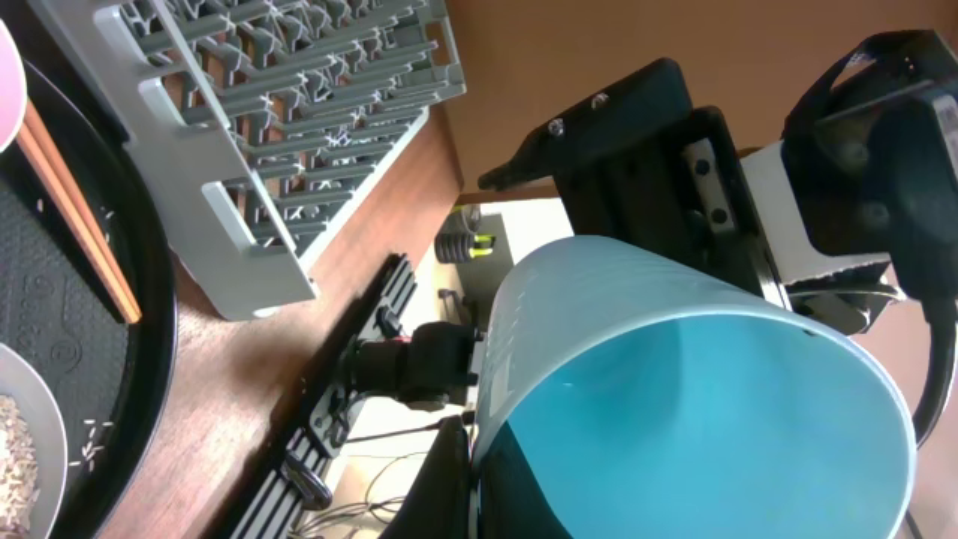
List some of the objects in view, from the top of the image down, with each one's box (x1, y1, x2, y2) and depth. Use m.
1. gray dish rack: [28, 0, 466, 320], 0.445 m
2. black tray: [0, 15, 177, 538], 0.323 m
3. wooden chopsticks: [16, 102, 142, 323], 0.278 m
4. white bowl: [0, 343, 67, 539], 0.277 m

